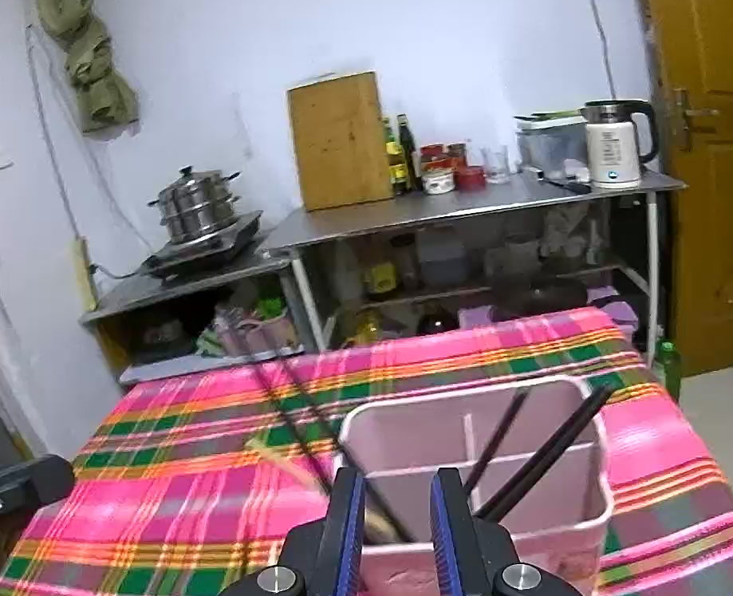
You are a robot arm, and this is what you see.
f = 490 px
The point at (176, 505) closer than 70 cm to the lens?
yes
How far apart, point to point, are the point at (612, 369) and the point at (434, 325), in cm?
123.4 cm
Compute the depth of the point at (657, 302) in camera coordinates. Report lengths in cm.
131.3 cm
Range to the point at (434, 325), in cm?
173.8 cm
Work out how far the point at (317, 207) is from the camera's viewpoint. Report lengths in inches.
66.5 in
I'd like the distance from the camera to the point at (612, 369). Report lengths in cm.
50.5 cm
